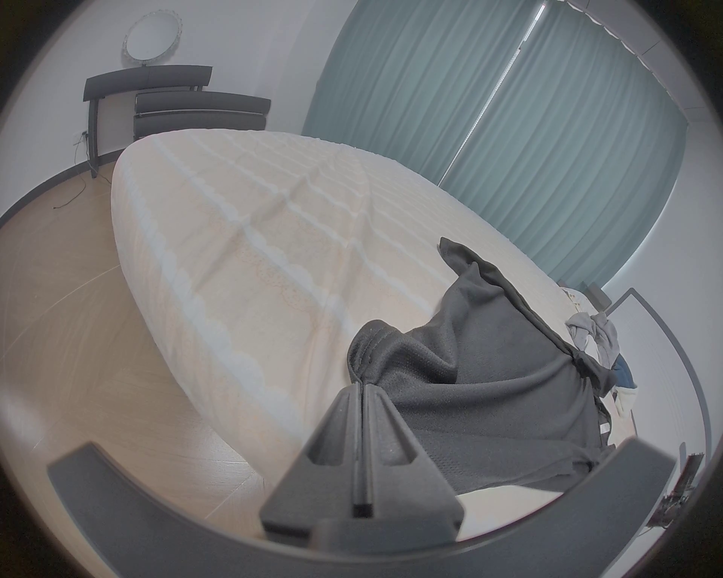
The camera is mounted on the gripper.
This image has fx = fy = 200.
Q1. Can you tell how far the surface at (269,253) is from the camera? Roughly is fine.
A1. About 151 mm.

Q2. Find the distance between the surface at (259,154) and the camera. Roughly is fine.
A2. About 307 mm.

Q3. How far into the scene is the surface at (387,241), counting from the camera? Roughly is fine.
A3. About 247 mm.

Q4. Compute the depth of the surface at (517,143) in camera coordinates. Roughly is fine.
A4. About 963 mm.

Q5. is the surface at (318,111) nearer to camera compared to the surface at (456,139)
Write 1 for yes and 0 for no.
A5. 0

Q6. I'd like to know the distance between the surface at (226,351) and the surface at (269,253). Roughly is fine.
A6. About 87 mm.

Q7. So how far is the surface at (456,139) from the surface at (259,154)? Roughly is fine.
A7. About 1563 mm.

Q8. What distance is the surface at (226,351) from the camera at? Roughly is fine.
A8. About 93 mm.

